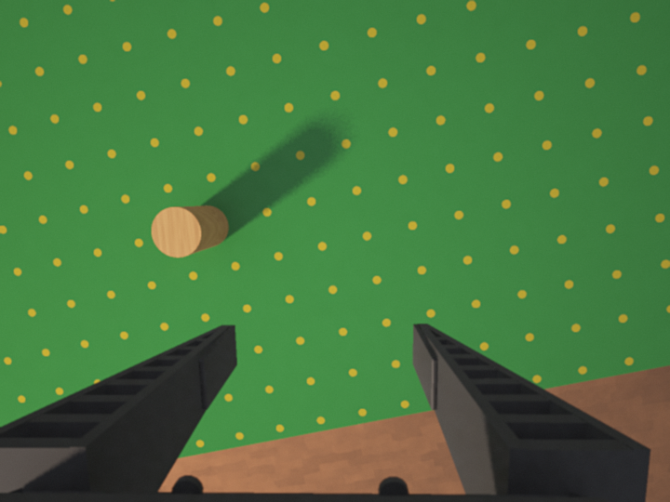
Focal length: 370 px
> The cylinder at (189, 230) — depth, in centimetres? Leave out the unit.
25.4
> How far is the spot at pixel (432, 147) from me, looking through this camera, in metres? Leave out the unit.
0.294
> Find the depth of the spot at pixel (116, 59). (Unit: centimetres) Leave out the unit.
29.6
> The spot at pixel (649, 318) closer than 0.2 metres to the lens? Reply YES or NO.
NO.
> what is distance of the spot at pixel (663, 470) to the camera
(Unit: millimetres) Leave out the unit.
1029
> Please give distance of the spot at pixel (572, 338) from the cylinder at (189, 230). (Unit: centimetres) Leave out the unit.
31.7
